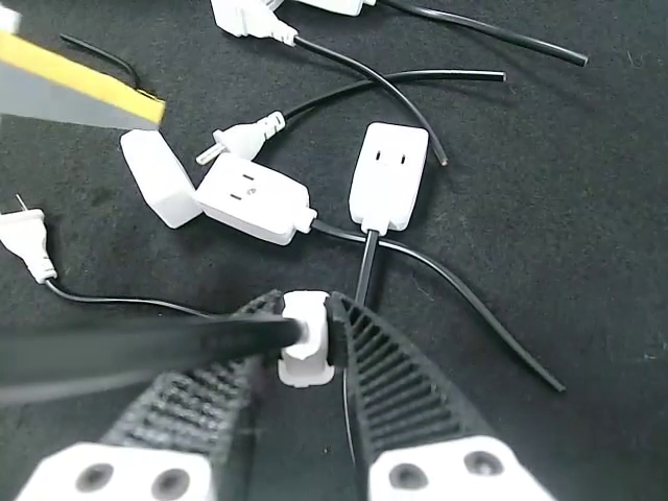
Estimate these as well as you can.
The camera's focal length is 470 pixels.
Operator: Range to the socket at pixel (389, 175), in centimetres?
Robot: Approx. 21.6 cm
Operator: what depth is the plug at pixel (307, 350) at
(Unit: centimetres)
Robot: Approx. 12.2 cm
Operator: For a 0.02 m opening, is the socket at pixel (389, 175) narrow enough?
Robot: Nope
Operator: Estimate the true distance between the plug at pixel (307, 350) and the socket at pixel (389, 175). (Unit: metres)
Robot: Approx. 0.116 m
